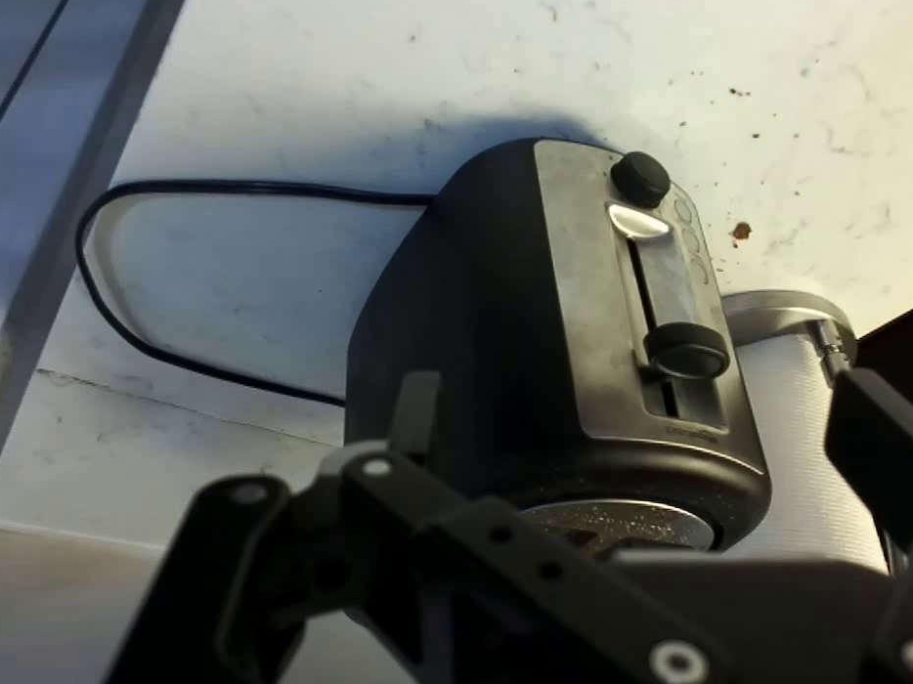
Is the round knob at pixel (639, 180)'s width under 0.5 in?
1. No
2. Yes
1
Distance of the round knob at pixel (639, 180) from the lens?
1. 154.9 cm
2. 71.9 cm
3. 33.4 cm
3
